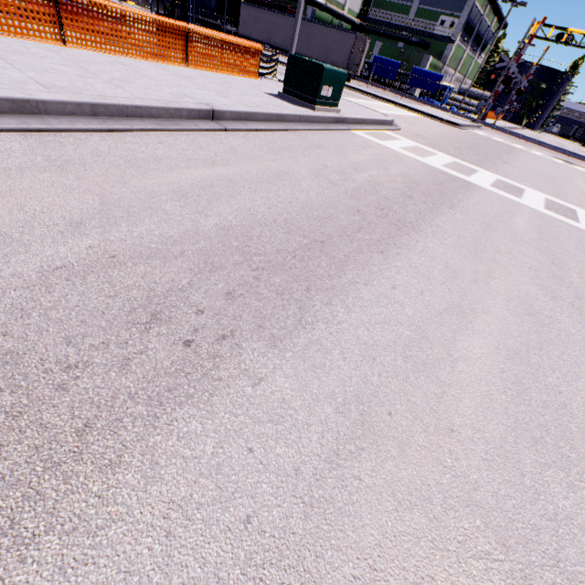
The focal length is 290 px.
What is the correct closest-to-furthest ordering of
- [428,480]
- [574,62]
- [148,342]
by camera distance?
[428,480]
[148,342]
[574,62]

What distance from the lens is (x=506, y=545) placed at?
1418mm

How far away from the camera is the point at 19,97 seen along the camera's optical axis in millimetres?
3613

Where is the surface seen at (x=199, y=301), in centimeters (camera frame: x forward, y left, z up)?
(214, 68, -6)

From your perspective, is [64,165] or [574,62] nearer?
[64,165]

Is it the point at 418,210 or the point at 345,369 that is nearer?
the point at 345,369

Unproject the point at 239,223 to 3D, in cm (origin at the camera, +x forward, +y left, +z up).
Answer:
(313, 57, 74)

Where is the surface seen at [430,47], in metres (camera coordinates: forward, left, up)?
(47.28, -22.38, 39.67)

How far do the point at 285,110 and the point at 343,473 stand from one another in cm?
819

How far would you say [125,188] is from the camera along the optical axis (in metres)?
3.11

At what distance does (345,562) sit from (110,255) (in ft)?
7.91

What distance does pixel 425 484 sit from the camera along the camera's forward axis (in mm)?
1540

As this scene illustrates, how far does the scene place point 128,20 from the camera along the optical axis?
7426 millimetres

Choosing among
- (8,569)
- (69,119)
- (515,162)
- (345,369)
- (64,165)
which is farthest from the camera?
(515,162)

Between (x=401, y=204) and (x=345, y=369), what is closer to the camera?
(x=345, y=369)

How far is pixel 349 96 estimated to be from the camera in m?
19.0

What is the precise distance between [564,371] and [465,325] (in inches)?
34.5

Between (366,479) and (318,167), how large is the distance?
16.6 feet

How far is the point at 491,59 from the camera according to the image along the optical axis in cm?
7394

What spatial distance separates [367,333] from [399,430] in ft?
2.52

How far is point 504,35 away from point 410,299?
351ft

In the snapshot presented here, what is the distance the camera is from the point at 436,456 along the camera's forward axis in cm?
167

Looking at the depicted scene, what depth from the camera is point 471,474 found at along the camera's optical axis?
1.64m
